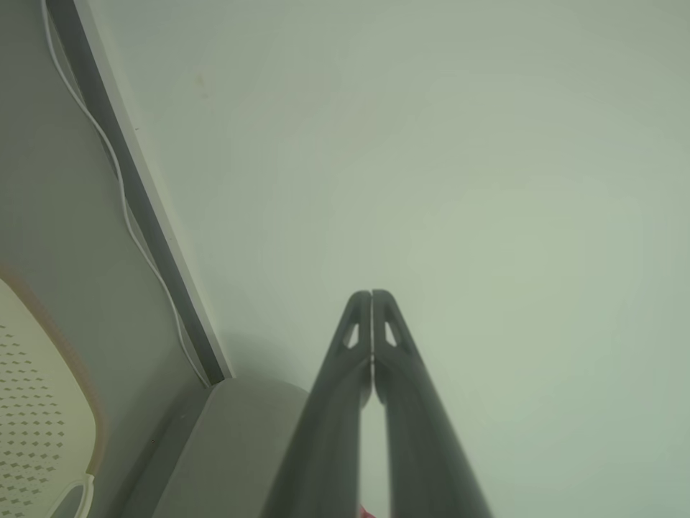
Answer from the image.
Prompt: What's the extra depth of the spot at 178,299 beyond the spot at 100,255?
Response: Around 19.3cm deeper.

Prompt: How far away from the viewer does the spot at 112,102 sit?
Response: Roughly 60.1cm from the viewpoint.

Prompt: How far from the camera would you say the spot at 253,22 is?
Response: Approximately 51.4cm.

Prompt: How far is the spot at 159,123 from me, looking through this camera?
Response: I'd estimate 62.2cm.

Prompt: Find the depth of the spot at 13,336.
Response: Maybe 38.0cm.

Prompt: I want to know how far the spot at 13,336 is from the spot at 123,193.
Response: Somewhere around 36.5cm.

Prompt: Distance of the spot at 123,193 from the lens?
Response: Somewhere near 67.9cm.

